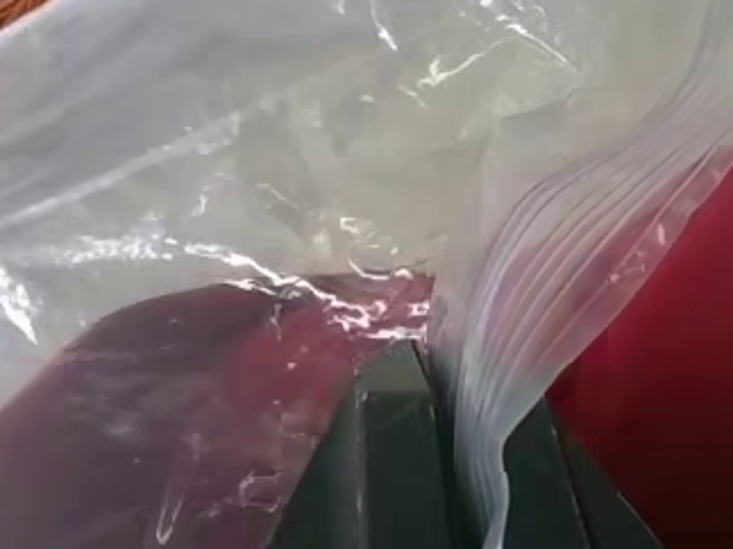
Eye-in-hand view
the point at (3,293) compared to the point at (489,482), nearer ... the point at (489,482)
far object the point at (228,443) vs the point at (373,509) ... the point at (228,443)
the point at (461,493) camera distance ... 2.9 in
